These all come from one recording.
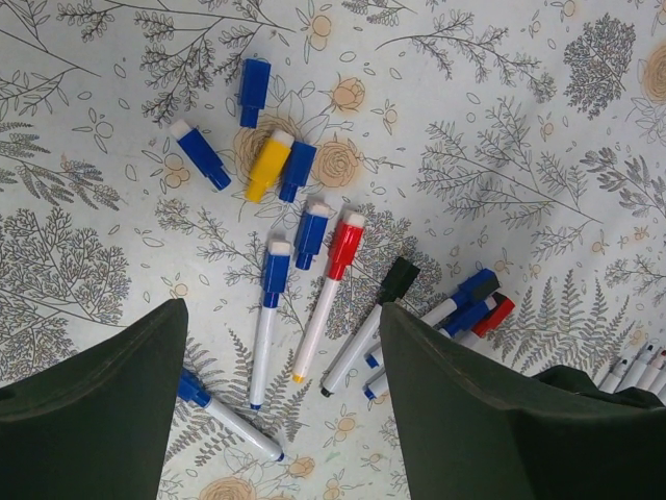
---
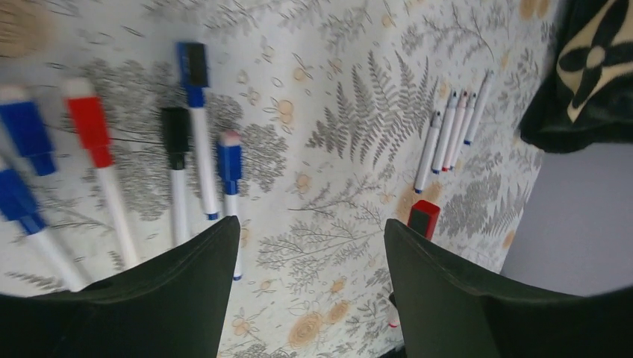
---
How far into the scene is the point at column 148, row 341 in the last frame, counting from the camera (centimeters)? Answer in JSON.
{"result_cm": 6.7}
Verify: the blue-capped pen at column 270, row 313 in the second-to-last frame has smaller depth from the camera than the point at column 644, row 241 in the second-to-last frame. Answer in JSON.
{"result": true}
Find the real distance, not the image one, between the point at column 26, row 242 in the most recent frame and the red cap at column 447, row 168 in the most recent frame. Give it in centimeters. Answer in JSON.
{"result_cm": 35.7}
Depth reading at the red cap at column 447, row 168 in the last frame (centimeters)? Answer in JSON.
{"result_cm": 36.0}
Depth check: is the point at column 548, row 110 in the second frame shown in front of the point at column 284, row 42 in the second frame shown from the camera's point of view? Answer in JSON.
{"result": false}
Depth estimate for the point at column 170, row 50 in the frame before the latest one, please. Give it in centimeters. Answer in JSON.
{"result_cm": 21.5}
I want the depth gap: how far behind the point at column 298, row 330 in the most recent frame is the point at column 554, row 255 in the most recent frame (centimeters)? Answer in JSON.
{"result_cm": 31.0}
